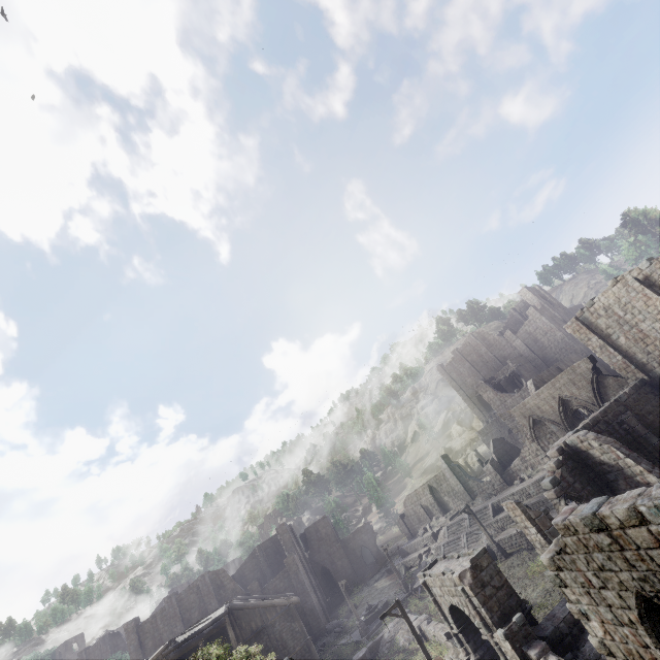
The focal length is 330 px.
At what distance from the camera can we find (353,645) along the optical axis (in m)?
31.2

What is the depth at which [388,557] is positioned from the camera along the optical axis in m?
37.0

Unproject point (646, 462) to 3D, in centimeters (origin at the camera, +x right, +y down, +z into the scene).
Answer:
(1642, 688, 1714)

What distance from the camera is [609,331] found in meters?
25.0

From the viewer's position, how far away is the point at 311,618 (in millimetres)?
38281

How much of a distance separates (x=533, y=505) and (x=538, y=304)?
34128 mm

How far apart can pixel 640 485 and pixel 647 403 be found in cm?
827

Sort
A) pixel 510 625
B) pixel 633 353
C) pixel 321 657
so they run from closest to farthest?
pixel 510 625
pixel 633 353
pixel 321 657

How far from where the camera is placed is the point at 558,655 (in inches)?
574

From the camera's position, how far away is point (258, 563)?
1946 inches

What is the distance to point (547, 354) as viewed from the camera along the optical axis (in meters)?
49.2

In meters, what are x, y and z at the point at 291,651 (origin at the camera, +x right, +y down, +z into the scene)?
(-3.37, 27.99, 28.75)

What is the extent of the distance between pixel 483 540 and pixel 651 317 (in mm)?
24527

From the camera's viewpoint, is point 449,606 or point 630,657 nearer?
point 630,657

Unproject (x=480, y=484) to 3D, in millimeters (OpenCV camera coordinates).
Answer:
(17704, 18191, 38938)

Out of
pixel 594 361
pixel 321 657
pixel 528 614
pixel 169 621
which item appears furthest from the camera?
pixel 169 621

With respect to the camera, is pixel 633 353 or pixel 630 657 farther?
pixel 633 353

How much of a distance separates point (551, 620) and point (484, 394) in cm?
3446

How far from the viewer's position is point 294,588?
40.1 metres

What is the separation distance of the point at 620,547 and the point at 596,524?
1.94 feet

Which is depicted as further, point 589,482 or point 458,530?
point 458,530

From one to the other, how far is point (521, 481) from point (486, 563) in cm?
2011

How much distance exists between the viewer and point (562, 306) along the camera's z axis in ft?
179
